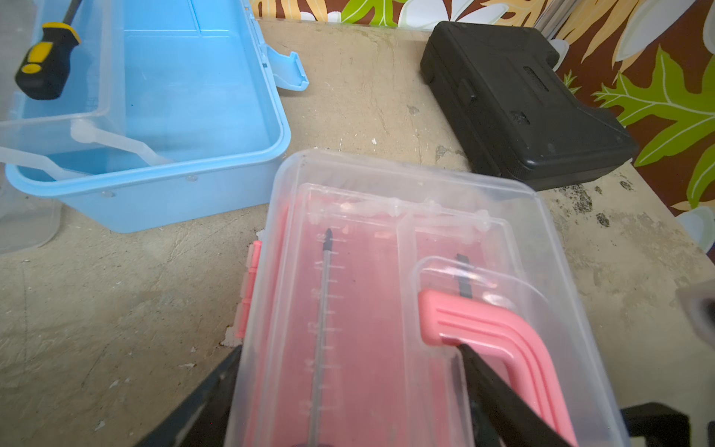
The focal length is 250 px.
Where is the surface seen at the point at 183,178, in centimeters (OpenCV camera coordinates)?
(-11.4, -2.6, 16.6)

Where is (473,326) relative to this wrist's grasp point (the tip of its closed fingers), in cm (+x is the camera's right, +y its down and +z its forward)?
(4.6, -1.2, 0.1)

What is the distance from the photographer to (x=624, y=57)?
1.477 ft

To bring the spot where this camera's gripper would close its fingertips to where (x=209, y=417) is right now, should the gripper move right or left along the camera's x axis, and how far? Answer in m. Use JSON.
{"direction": "left", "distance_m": 0.041}

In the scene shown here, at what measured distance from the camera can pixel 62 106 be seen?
15.4 centimetres

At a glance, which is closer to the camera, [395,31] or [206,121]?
[206,121]

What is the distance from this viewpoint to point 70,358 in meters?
0.162

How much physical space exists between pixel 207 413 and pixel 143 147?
0.493 feet

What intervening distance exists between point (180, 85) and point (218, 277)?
8.43 inches

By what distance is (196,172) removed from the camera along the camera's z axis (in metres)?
0.161

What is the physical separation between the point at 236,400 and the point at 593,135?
402 millimetres

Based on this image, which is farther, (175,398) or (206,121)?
(206,121)

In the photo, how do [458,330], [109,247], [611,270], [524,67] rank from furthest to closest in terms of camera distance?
[524,67] → [611,270] → [109,247] → [458,330]

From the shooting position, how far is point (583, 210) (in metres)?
0.326

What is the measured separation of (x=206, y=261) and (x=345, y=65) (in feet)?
0.992

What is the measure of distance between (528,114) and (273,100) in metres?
0.273

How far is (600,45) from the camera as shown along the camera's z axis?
48.1 centimetres

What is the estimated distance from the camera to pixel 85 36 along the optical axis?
0.179m

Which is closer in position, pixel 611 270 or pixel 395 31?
pixel 611 270

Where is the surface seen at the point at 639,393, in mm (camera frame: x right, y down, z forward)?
(266, 151, 232)

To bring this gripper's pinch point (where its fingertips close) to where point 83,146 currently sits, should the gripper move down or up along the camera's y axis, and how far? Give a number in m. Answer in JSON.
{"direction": "up", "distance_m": 0.090}

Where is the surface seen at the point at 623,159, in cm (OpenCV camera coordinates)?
(32.7, -6.9, 30.3)

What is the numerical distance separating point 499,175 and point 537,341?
8.47 inches

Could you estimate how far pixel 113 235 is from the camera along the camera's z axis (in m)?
0.198

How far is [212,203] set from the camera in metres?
0.203

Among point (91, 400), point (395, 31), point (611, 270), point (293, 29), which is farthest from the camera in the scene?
point (395, 31)

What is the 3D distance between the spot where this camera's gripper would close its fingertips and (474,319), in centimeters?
4.9
